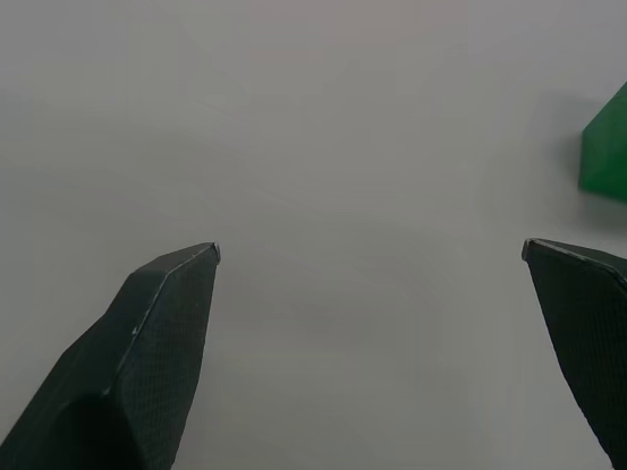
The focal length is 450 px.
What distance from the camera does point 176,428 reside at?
0.075 m

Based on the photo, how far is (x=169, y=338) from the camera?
0.235ft

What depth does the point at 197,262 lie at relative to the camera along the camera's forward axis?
8.8 cm

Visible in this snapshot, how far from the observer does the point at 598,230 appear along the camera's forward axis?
0.152 m

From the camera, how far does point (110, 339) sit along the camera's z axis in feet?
0.201

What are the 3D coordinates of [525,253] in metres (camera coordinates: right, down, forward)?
(0.048, 0.004, 0.100)

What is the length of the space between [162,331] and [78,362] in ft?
0.042

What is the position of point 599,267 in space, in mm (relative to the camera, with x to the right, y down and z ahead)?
(47, 5, 72)

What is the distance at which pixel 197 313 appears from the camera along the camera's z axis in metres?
0.088

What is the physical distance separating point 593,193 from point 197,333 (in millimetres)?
148

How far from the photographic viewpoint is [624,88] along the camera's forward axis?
15.0cm

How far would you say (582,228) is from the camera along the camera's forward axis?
0.499ft

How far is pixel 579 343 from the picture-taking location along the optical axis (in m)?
0.079

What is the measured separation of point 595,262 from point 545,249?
16mm

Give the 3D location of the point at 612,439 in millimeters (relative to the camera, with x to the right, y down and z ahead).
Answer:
(48, 33, 70)
